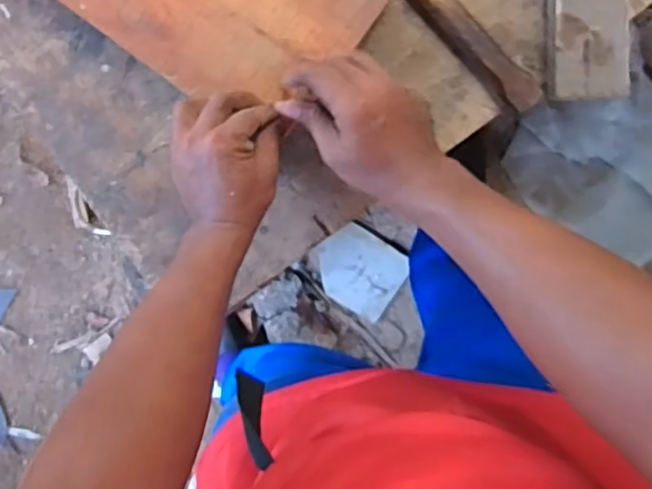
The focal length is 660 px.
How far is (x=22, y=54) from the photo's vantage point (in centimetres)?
59.3

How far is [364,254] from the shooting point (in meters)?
1.427

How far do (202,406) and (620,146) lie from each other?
3.921 ft

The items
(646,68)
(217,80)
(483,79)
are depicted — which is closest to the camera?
(217,80)

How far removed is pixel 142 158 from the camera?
2.046 ft

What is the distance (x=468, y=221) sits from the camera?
0.478 meters

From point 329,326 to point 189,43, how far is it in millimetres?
975

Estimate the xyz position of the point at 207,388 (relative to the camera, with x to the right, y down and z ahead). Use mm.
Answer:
(-87, 102, 475)

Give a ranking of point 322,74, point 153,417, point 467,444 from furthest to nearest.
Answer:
point 322,74, point 467,444, point 153,417

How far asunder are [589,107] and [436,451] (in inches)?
44.20

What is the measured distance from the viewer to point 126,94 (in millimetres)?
612

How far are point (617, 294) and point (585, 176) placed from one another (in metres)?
1.107

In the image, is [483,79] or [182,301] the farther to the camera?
[483,79]

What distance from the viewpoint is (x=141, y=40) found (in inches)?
22.24

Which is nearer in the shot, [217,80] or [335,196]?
[217,80]

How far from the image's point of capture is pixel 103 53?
0.604 metres

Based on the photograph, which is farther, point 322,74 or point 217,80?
point 217,80

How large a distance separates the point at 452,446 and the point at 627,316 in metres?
0.133

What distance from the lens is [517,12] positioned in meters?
0.634

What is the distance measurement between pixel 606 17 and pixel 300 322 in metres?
0.972

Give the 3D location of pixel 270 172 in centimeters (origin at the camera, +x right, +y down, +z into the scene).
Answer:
(-4.9, -6.0, 54.3)

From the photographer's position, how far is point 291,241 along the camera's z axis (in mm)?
646

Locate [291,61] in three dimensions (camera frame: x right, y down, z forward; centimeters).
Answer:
(-3.3, -16.4, 58.0)
